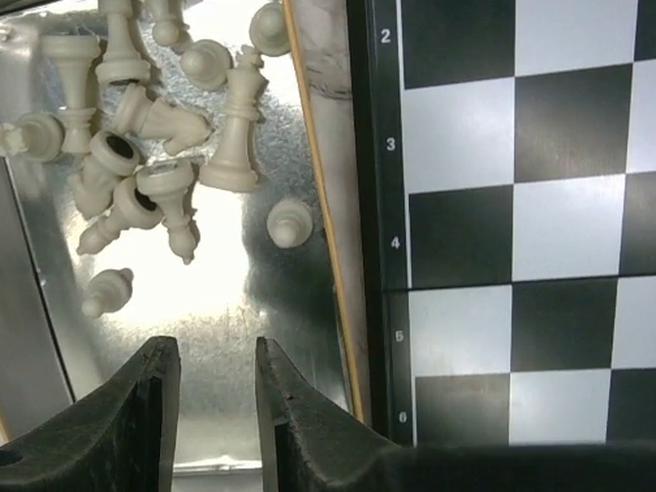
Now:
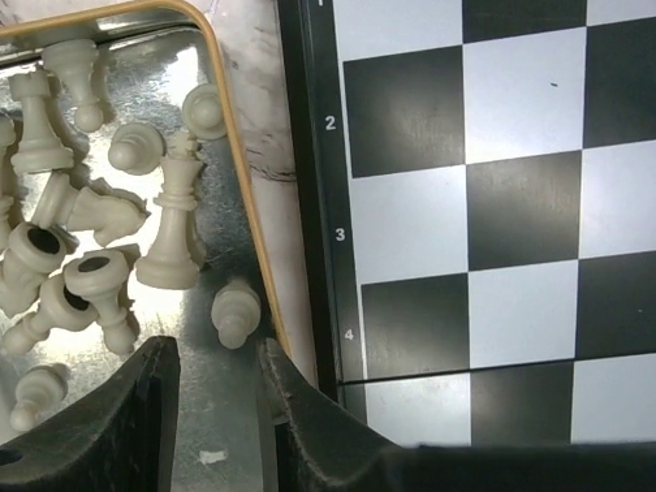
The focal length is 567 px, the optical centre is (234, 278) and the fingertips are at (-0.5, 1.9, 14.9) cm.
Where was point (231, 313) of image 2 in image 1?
[286, 221]
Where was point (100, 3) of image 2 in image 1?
out of view
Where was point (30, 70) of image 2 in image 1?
out of view
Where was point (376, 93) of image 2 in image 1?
[431, 6]
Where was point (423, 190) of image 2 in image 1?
[472, 102]
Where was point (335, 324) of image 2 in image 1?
[382, 232]
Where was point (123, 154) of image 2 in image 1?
[193, 61]
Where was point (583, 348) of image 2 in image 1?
[628, 264]
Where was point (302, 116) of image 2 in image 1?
[359, 30]
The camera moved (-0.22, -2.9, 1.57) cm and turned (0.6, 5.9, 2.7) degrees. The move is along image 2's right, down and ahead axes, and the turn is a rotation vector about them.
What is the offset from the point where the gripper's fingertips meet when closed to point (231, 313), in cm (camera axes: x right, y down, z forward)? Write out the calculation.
In image 1: (286, 221)
Lens distortion: small
Corrected for the turn = (286, 221) rotated by (-0.6, -5.9, -2.7) degrees = (225, 226)
Shift in y = 226 − 313 = -87 px
Pixels from centre = 226 − 278 = -52 px
Depth = (focal length × move down − pixels from centre × move ahead) / shift = (567 × (-2.9) − (-52) × 1.57) / (-87) = (-1644.3 − (-81.64)) / (-87) = -1562.66 / (-87) = 18.0 cm
Right of the camera = (x − centre x) × depth / focal length = (231 − 234) × 18.0 / 567 = -0.1 cm
Down from the camera = (y − centre y) × depth / focal length = (313 − 278) × 18.0 / 567 = 1.1 cm
Offset = (right, down, depth) − fingertips = (-0.1, 1.1, 18.0) − (-0.5, 1.9, 14.9) = (0.4, -0.8, 3.1) cm
Between the fingers? no
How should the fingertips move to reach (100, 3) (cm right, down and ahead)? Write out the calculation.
In image 1: out of view, so can't triangulate
Depth by eye ≈ 16.4 cm
Right of the camera = (x − centre x) × depth / focal length = (100 − 234) × 16.4 / 567 = -3.9 cm
Down from the camera = (y − centre y) × depth / focal length = (3 − 278) × 16.4 / 567 = -8.0 cm
Offset = (right, down, depth) − fingertips = (-3.9, -8.0, 16.4) − (-0.5, 1.9, 14.9) = (-3.4, -9.9, 1.5) cm
Between the fingers? no
